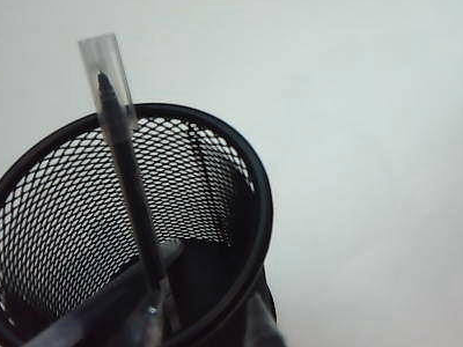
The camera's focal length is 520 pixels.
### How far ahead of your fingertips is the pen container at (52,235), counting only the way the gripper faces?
around 7.9 cm

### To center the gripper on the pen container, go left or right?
left

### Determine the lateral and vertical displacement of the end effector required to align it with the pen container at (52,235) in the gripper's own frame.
left 6.4 cm, then down 5.3 cm

